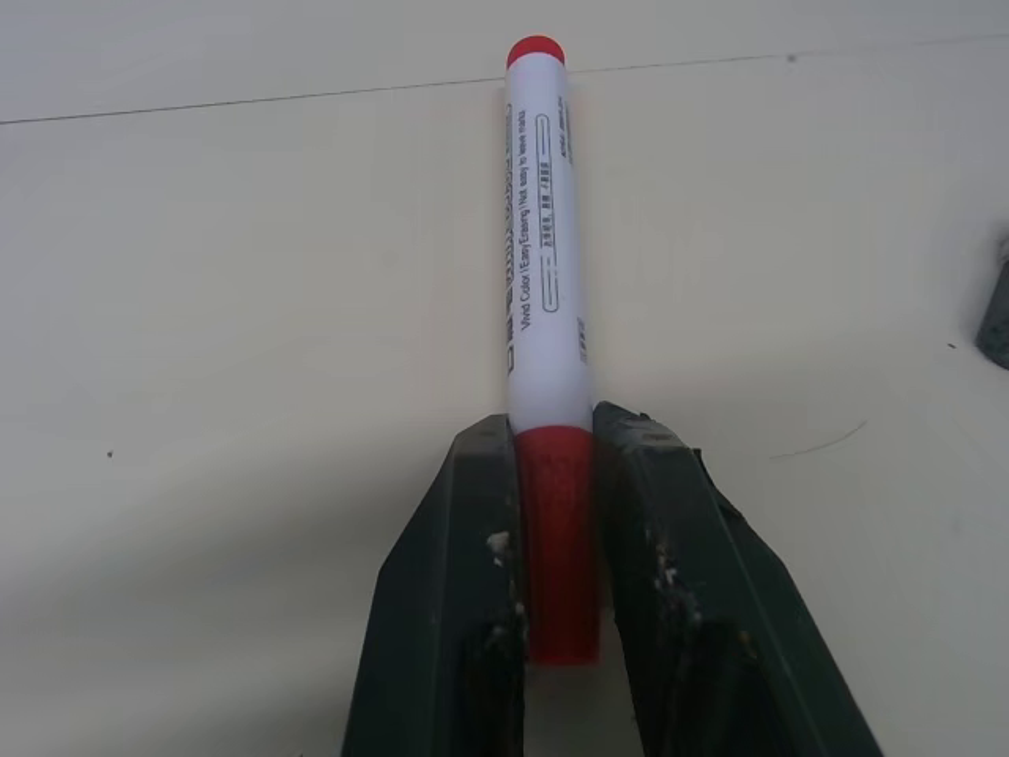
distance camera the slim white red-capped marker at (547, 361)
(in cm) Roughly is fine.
10 cm

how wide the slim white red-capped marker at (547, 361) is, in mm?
13 mm

